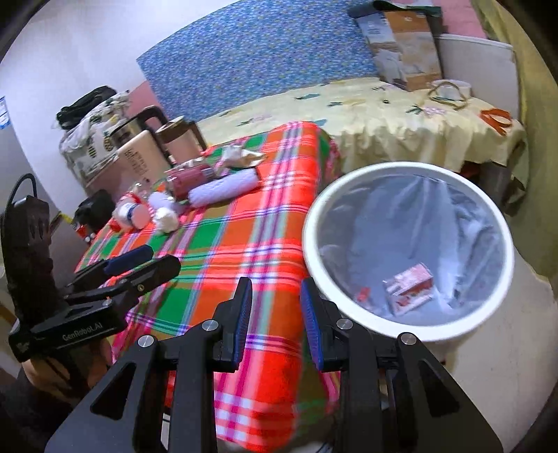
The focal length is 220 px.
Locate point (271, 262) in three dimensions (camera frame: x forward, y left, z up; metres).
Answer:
(0.216, 0.001, -0.031)

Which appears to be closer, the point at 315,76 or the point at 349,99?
the point at 349,99

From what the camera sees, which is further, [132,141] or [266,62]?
[266,62]

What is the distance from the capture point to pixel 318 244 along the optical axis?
0.727ft

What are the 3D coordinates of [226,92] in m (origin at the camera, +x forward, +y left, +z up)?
(1.306, 0.330, 1.015)

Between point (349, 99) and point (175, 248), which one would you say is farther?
point (349, 99)

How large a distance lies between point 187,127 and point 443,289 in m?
0.64

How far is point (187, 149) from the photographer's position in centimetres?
51.4

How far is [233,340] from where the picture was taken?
7.4 cm

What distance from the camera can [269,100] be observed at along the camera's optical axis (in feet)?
4.03

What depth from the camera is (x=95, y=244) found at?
0.43 metres

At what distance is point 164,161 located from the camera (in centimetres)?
58.4

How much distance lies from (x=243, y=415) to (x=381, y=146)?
685 mm

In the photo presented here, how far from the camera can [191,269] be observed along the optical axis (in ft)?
0.81

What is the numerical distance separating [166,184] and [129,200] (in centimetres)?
13.8

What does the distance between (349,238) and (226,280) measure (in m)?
0.18

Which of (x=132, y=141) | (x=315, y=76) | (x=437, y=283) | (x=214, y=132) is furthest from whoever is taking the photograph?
(x=315, y=76)

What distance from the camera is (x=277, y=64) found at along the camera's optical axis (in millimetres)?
1143

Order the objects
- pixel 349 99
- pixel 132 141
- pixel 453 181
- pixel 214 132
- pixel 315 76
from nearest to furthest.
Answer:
pixel 453 181
pixel 132 141
pixel 349 99
pixel 214 132
pixel 315 76

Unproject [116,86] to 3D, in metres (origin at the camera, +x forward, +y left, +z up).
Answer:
(1.020, 1.183, 1.101)

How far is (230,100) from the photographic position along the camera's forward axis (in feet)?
4.44

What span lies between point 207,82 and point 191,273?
156.6cm

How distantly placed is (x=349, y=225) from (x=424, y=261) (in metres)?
0.14
